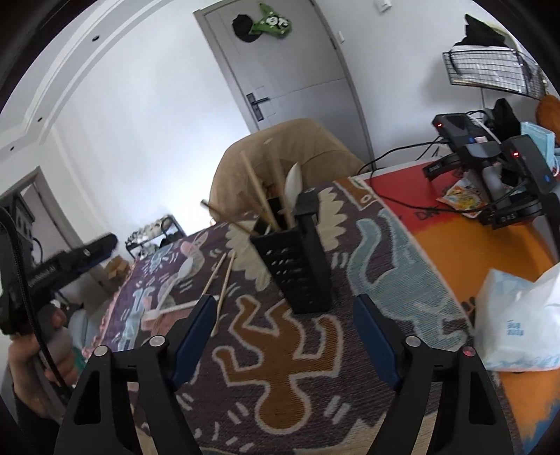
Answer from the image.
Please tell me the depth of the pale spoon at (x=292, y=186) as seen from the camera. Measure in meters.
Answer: 0.201
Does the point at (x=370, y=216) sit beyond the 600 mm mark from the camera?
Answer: no
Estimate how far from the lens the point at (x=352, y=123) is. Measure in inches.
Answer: 58.4
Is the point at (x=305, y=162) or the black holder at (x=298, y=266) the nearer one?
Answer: black holder at (x=298, y=266)
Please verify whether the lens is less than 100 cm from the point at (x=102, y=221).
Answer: no
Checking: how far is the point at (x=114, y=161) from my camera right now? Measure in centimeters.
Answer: 149.2
